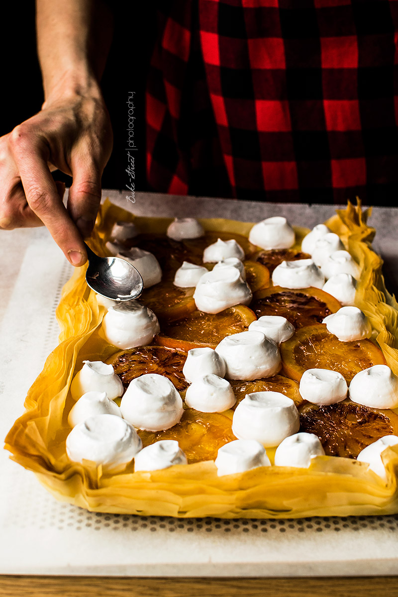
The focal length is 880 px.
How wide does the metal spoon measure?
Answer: Approximately 0.033m.
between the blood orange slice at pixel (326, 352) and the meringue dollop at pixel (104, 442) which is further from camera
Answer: The blood orange slice.
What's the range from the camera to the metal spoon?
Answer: Approximately 0.681m.
